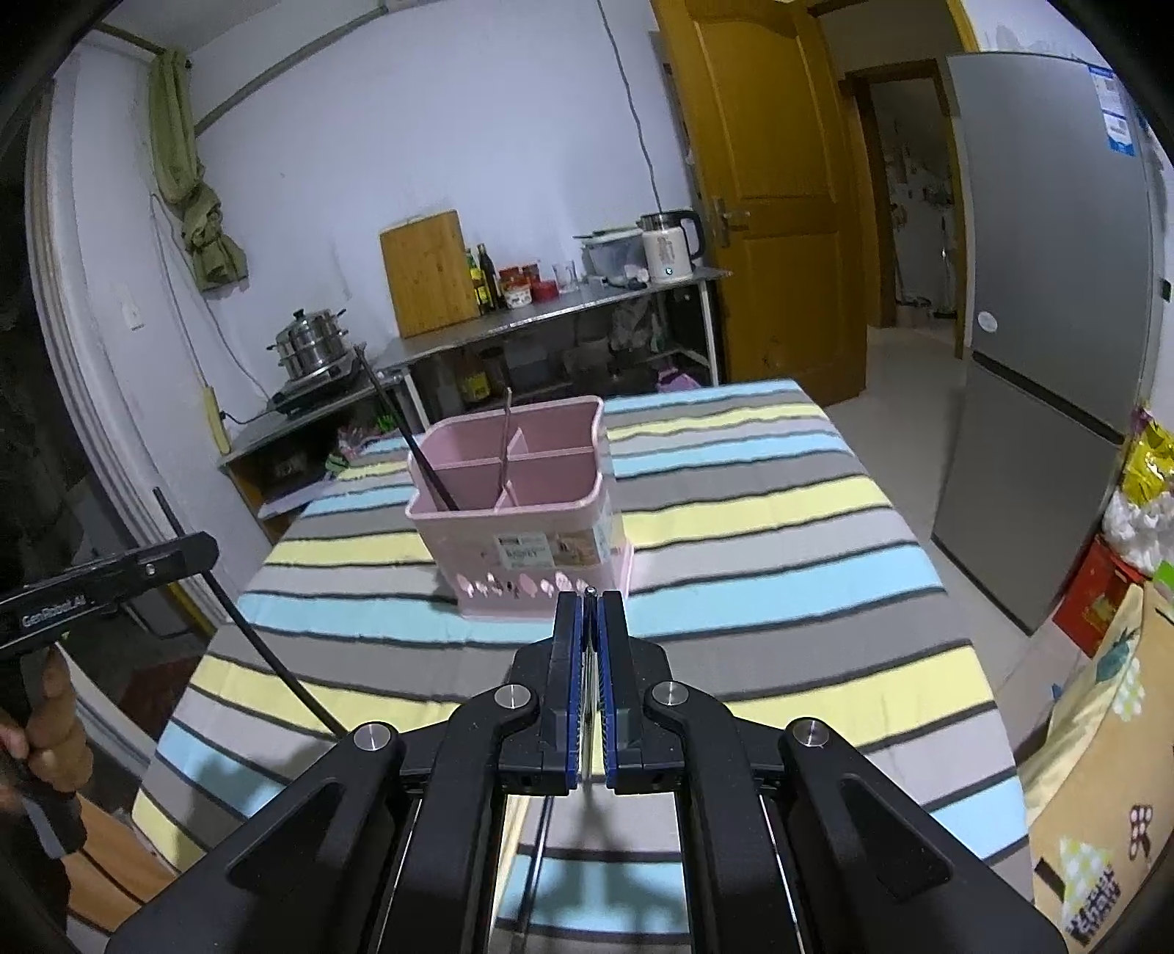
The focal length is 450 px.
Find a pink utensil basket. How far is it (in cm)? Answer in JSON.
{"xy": [536, 538], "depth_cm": 30.0}
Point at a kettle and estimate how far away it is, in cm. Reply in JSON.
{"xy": [666, 246], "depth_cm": 126.3}
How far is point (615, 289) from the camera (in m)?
1.406
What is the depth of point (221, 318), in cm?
125.0
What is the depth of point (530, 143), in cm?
134.0
